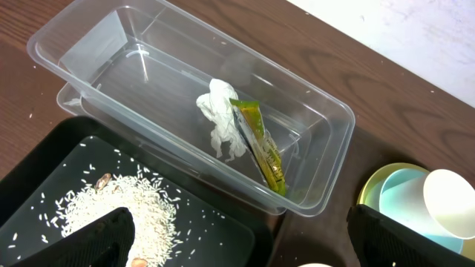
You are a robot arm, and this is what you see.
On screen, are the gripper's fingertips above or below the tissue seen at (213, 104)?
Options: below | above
below

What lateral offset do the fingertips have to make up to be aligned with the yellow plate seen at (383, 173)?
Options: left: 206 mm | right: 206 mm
right: 206 mm

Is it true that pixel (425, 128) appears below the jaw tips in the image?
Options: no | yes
no

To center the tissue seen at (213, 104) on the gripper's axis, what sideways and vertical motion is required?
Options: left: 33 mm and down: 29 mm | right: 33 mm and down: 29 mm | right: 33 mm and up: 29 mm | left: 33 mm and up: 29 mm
left: 33 mm and down: 29 mm

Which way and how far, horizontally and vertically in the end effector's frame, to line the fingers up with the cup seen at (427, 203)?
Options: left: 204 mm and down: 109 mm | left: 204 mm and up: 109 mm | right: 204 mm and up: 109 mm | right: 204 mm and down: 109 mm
right: 204 mm and down: 109 mm

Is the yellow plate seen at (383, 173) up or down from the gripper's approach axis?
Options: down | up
down

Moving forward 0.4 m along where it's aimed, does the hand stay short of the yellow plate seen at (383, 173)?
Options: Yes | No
No

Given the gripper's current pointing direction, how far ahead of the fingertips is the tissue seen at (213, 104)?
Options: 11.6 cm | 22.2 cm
22.2 cm

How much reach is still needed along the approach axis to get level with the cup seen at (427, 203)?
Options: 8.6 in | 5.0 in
5.0 in

